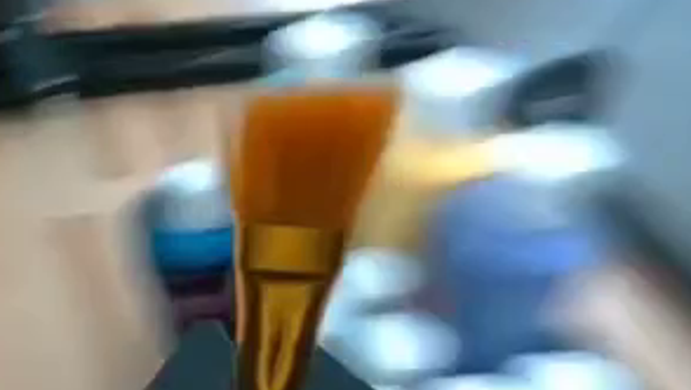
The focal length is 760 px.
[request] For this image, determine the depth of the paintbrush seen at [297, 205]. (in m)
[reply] 0.074 m
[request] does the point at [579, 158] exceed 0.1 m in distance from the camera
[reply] Yes
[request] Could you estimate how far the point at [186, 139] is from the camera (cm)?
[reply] 51.6 cm
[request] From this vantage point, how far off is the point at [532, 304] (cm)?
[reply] 25.8 cm
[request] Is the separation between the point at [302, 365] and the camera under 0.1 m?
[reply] Yes
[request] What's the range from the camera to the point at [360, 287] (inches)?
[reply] 11.0 in
